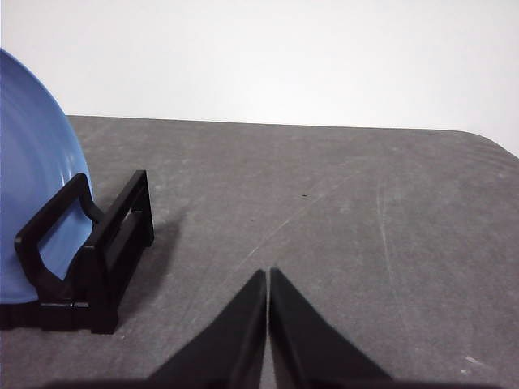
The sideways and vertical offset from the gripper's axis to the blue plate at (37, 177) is 204 mm to the left and 34 mm down.
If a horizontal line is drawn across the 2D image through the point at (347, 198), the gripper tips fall below it.
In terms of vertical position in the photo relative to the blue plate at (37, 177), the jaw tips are further down.
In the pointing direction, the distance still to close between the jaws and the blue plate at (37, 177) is 207 mm.
